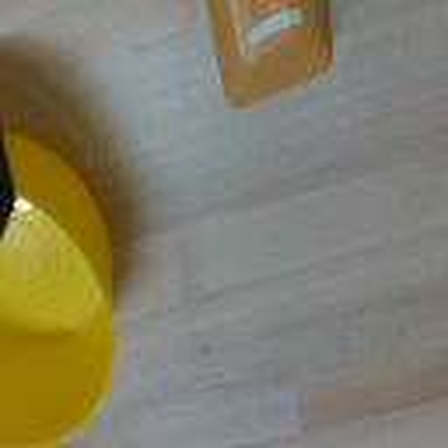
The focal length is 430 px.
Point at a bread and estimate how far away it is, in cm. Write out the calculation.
Position in the image: (267, 43)
Edges: (218, 54), (330, 54)
Size in pixels = 330 − 218 = 112 px
True size ≈ 4.5 cm
Depth = focal length × true size ÷ size in pixels = 430 × 4.5 ÷ 112 = 17.3 cm
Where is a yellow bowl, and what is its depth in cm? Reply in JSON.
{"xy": [43, 299], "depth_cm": 23.7}
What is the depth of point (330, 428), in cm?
29.5
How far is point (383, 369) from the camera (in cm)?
27.3
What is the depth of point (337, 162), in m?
0.214
